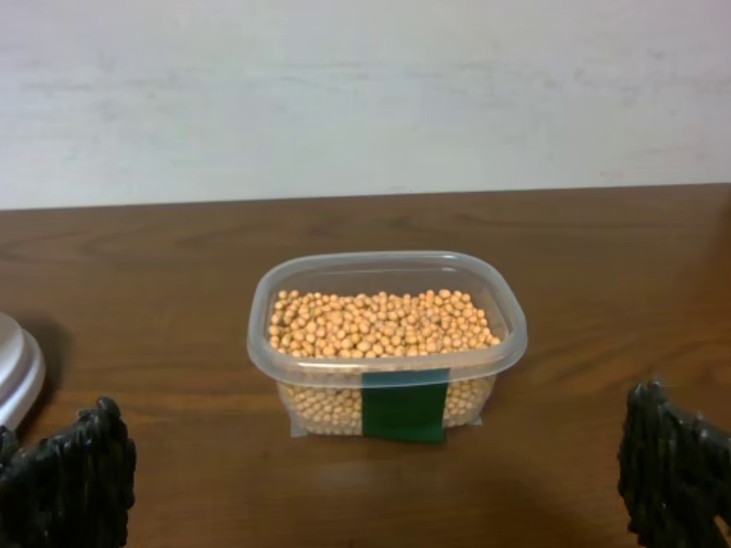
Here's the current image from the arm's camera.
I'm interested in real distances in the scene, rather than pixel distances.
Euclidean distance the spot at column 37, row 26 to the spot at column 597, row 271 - 60.9 cm
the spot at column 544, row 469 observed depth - 28.2 cm
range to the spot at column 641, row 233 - 53.4 cm
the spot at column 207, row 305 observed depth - 42.2 cm
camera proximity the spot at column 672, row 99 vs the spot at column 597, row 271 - the spot at column 597, row 271
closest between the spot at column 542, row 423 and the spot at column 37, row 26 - the spot at column 542, row 423
